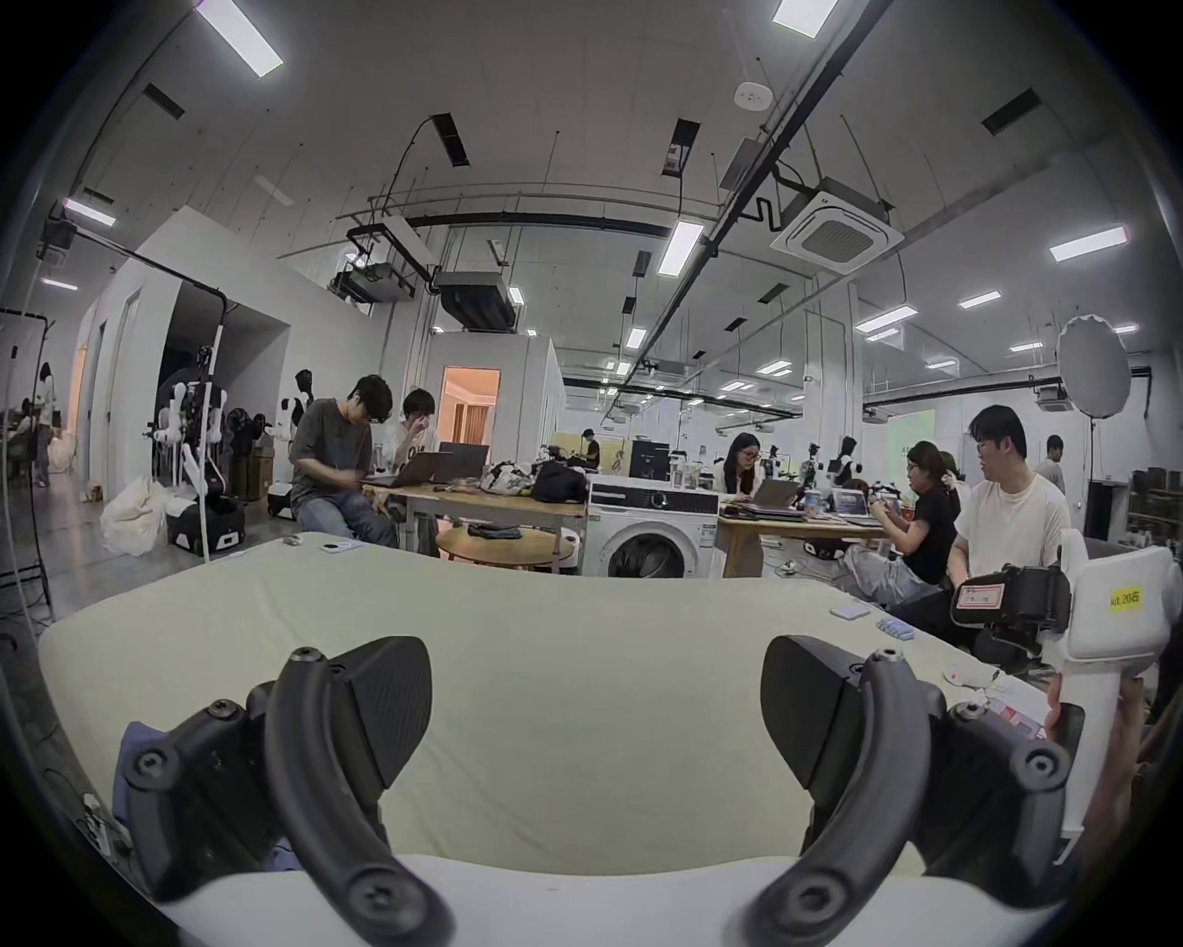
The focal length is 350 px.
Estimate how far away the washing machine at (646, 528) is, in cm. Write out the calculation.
Actual size ≈ 57.3 cm
Edges: (587, 524), (715, 533)
Size in the image = √((715 - 587)² + (533 - 524)²) = 128 px
Distance = focal length · actual size / size in the image = 350 · 57.3 / 128 = 156.7 cm
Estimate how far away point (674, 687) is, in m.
0.527
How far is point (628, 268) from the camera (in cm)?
671.7
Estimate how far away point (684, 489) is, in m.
1.504
